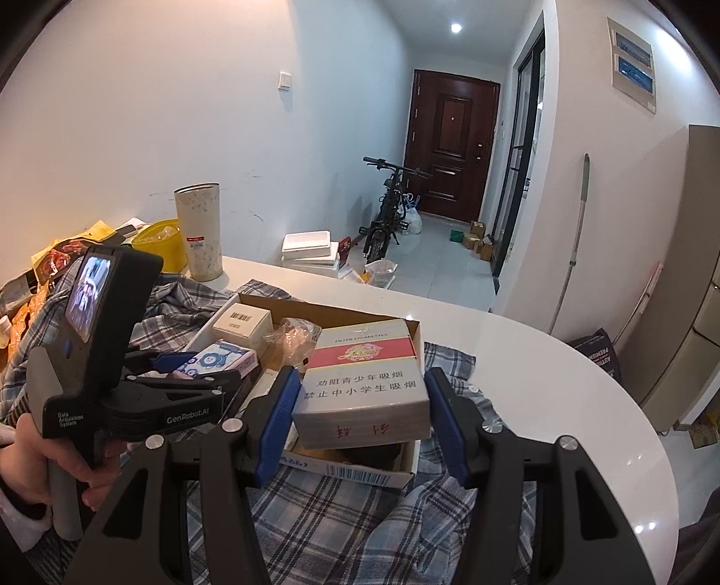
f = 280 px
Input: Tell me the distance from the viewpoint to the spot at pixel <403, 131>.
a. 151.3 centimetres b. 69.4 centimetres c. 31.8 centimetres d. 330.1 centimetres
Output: d
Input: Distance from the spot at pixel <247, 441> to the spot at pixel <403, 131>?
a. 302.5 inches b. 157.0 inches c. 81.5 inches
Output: b
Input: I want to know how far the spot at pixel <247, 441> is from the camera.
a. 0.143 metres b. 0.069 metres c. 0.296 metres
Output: b
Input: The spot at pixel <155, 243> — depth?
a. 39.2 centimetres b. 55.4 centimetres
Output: a
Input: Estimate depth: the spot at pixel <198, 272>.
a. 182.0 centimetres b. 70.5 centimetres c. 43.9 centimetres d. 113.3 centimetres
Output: c
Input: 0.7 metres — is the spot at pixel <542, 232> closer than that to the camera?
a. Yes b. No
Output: b
